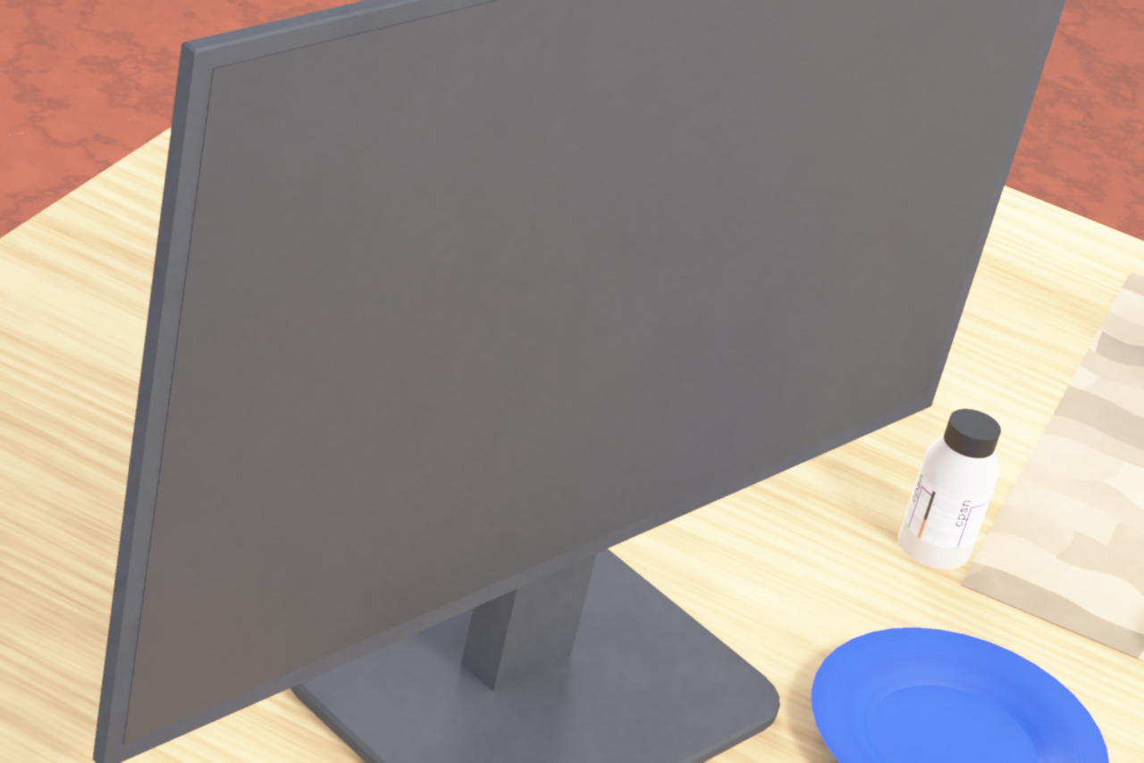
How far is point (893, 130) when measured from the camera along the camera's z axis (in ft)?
4.24

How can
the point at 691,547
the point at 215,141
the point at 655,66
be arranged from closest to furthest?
the point at 215,141 → the point at 655,66 → the point at 691,547

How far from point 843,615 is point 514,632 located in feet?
0.75

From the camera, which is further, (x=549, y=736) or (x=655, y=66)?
(x=549, y=736)

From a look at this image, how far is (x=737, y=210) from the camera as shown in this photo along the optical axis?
1.23 metres

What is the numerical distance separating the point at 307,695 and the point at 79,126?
1842 millimetres

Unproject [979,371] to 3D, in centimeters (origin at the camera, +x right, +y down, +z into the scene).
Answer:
(26.2, -0.7, 169.9)

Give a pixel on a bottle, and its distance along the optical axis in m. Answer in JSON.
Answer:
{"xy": [952, 491], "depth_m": 1.483}

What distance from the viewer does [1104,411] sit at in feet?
5.53

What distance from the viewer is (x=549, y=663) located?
4.458 ft

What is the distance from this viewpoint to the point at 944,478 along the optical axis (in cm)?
148.2

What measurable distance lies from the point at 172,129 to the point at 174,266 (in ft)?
0.19

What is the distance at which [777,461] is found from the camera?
4.568 feet

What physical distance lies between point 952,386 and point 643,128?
58.3cm

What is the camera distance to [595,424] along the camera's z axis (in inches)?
49.10

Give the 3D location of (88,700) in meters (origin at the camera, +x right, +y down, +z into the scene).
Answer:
(-0.235, 0.156, 1.287)

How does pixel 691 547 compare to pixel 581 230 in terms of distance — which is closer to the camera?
pixel 581 230

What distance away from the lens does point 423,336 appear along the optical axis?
1.11 meters
